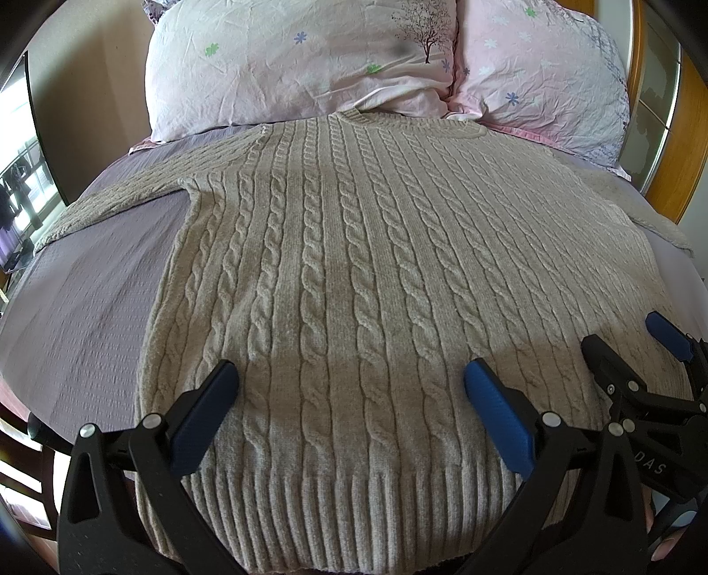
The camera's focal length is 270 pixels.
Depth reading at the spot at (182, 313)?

13.3 cm

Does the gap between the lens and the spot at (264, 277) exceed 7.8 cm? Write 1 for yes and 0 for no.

1

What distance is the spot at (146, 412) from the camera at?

9.3 cm

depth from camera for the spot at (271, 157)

25.1 cm

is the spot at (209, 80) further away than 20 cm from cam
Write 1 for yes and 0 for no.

1

